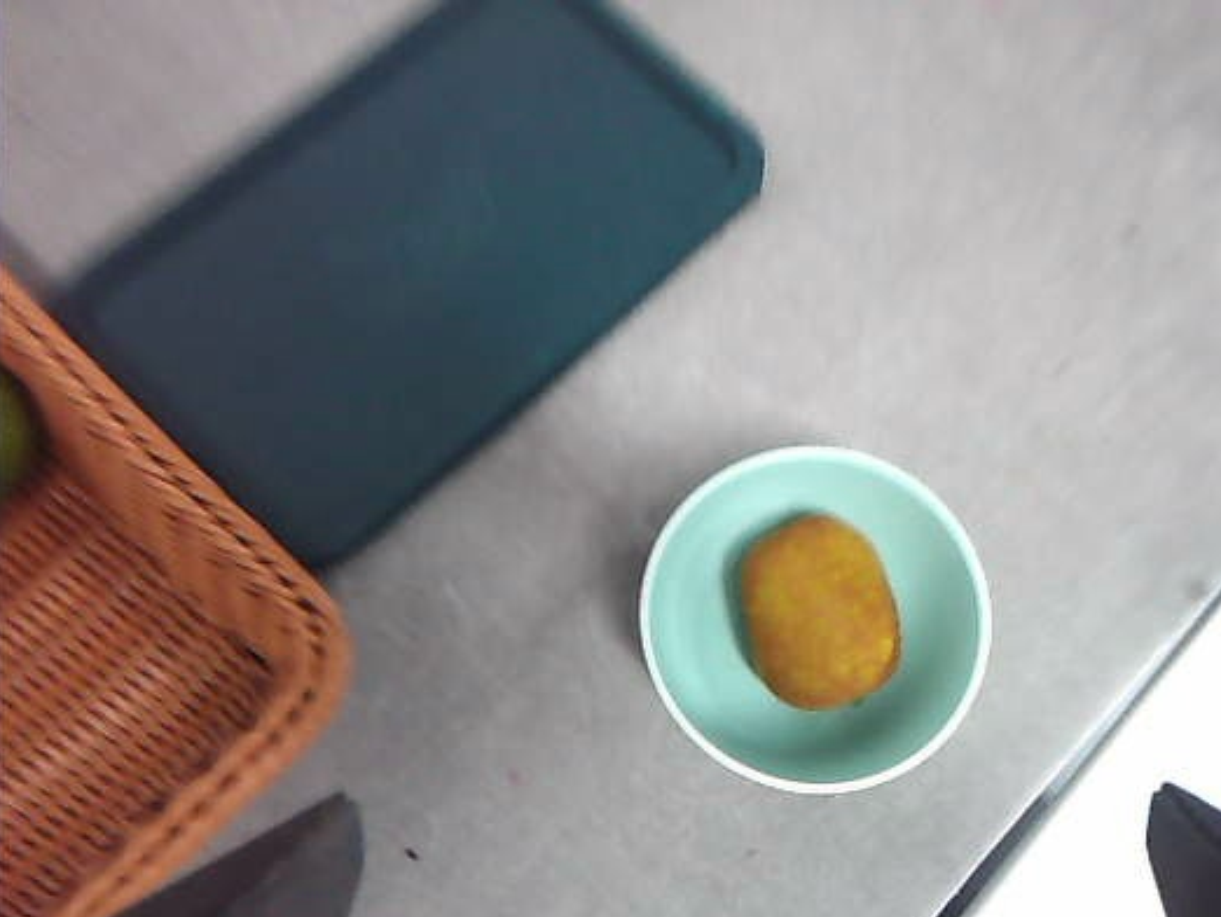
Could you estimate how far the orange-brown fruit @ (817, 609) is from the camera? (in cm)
About 37.3 cm.

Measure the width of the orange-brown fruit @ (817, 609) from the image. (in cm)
About 5.4 cm across.

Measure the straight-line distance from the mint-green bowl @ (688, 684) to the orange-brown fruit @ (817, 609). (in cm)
That's roughly 5.9 cm.

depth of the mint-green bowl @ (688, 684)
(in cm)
Looks like 39.4 cm.

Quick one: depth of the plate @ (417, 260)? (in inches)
It's roughly 17.4 in from the lens.

